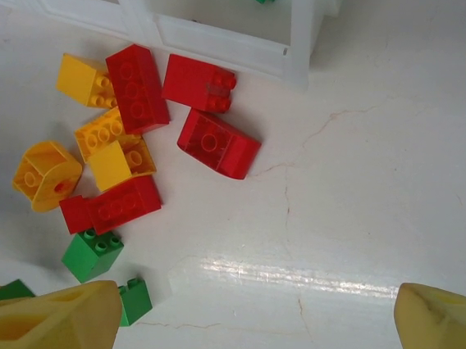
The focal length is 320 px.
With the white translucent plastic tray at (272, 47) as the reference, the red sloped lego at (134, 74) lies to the left in the picture.
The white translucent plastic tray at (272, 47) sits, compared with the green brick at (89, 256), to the right in the photo.
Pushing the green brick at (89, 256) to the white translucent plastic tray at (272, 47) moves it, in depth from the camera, closer
